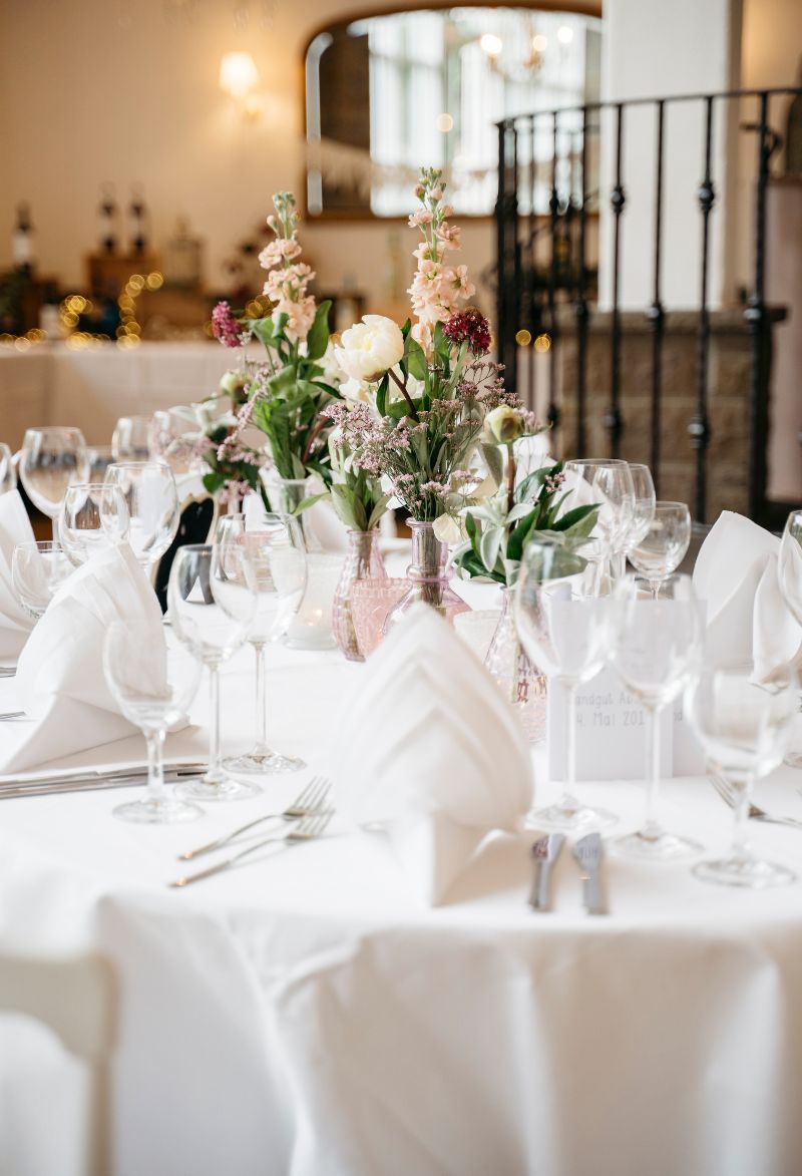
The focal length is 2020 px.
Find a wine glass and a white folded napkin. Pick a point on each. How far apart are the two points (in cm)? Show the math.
Wine glass: pixel (564, 648), depth ≈ 140.4 cm
White folded napkin: pixel (432, 753), depth ≈ 134.7 cm
Difference across the image ≈ 11.5 cm
Depth difference = 140.4 − 134.7 = 5.7 cm
Total distance = √(difference across the image² + depth difference²) = √(11.5² + 5.7²) = 12.8 cm
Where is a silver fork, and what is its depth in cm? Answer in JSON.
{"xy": [285, 838], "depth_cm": 137.9}
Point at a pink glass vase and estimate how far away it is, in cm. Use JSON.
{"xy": [349, 576], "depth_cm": 183.6}
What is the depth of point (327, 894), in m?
1.298
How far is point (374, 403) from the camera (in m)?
1.743
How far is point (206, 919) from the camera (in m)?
1.289
